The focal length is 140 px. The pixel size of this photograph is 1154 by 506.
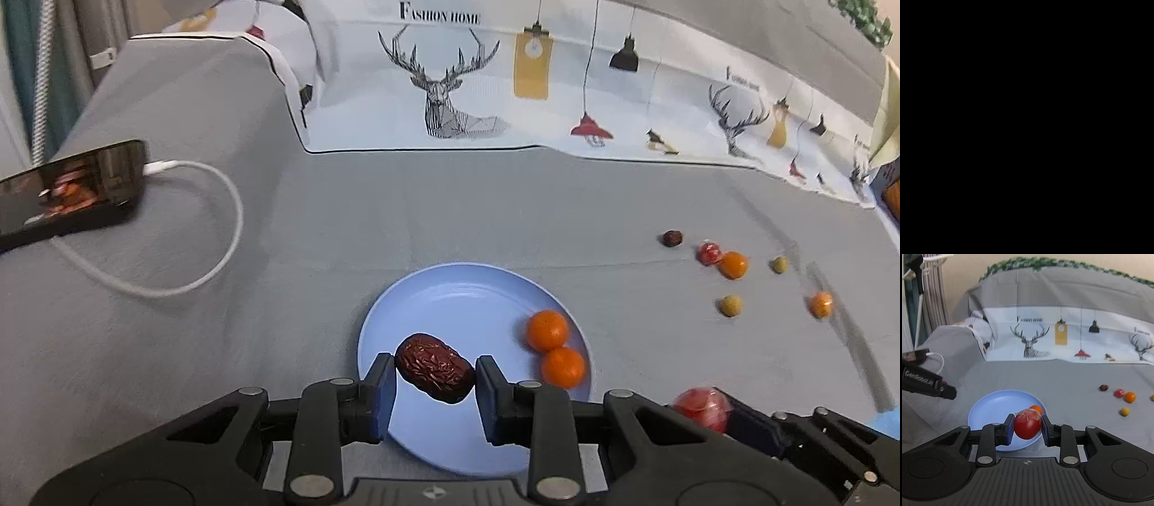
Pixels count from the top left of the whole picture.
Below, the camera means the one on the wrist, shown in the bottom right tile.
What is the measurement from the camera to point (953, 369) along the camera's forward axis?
43.2cm

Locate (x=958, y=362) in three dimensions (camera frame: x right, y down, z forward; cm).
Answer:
(-24.1, -6.2, 46.1)

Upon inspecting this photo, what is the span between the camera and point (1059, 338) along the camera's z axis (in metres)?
0.687

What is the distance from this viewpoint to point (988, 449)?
65 mm

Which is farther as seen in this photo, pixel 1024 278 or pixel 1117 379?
pixel 1024 278

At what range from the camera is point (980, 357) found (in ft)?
1.976

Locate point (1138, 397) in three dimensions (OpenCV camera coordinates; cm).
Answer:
(39.4, 6.0, 40.4)

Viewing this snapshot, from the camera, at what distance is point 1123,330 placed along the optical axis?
1.960 feet

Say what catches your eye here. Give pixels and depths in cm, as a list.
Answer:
- red tomato-like fruit [1027,424]: 12.1 cm

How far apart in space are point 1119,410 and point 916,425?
55.7 cm

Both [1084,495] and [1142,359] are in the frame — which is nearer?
[1084,495]

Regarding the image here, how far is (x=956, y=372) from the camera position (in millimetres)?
448

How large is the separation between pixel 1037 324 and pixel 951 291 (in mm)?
761

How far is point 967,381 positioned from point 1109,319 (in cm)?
70.0

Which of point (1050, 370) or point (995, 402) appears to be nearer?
point (995, 402)

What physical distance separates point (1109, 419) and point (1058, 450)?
178 mm

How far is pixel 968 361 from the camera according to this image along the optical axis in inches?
20.46

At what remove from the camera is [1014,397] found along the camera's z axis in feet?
1.390
